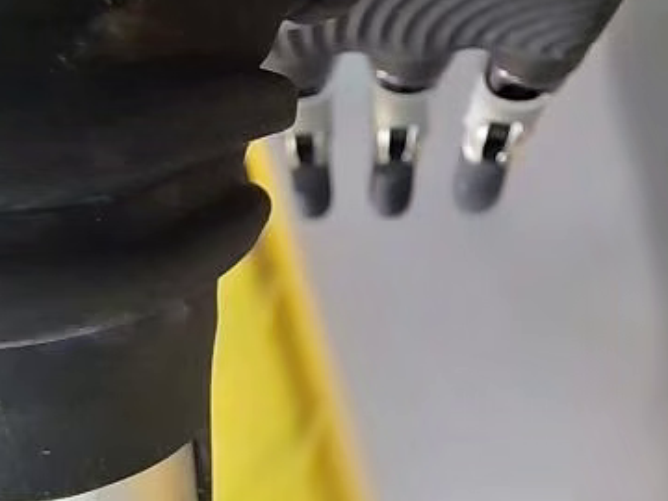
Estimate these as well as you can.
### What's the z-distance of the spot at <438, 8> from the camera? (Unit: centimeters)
I'd estimate 9cm.

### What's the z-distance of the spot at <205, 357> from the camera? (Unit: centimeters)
I'd estimate 8cm.

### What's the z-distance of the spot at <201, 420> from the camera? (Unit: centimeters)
I'd estimate 8cm.

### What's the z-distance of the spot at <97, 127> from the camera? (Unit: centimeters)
I'd estimate 5cm.

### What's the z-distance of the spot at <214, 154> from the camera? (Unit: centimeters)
I'd estimate 6cm.

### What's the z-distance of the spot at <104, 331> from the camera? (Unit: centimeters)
I'd estimate 6cm.

